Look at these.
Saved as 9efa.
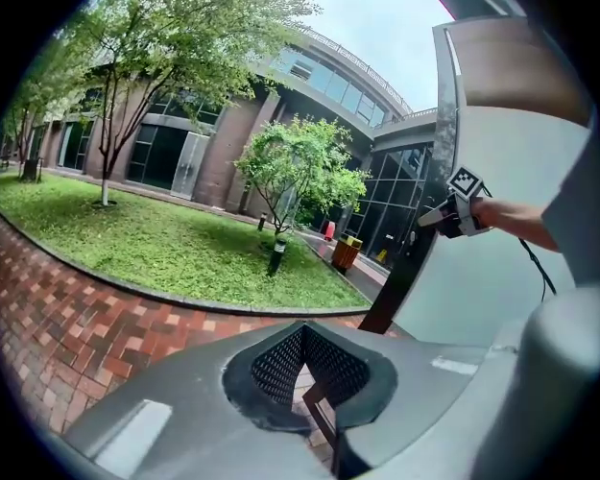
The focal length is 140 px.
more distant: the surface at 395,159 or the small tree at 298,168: the surface at 395,159
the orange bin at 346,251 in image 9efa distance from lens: 290 cm
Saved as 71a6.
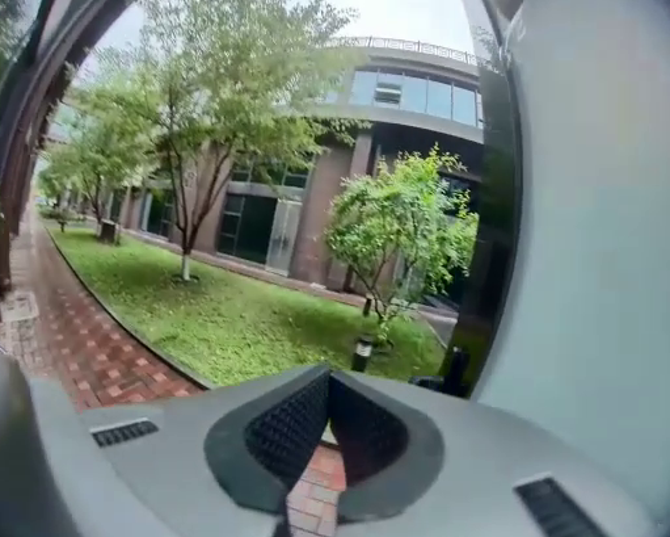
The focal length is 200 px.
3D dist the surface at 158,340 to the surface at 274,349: 129 cm
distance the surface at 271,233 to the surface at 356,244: 507 cm
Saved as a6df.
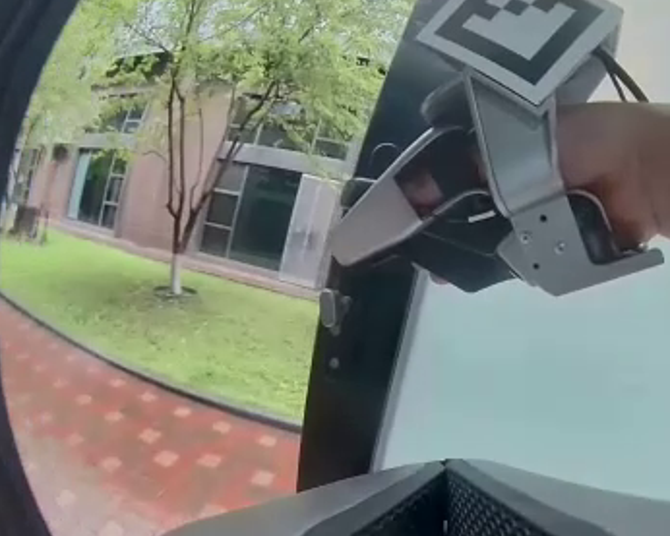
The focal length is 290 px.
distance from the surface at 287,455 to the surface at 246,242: 656 cm
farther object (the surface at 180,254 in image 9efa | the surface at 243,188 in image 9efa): the surface at 243,188 in image 9efa
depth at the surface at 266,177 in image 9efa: 218 cm
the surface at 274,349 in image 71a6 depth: 210 cm
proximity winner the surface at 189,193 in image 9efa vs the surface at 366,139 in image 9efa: the surface at 189,193 in image 9efa
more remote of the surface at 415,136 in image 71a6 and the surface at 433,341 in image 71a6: the surface at 415,136 in image 71a6
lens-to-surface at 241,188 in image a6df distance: 752 cm
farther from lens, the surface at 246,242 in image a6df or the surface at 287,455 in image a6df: the surface at 246,242 in image a6df
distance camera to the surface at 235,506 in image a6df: 103 cm
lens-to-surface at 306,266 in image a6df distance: 711 cm
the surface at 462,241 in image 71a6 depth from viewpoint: 201 cm
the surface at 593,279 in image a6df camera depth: 9 cm
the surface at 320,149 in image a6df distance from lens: 664 cm
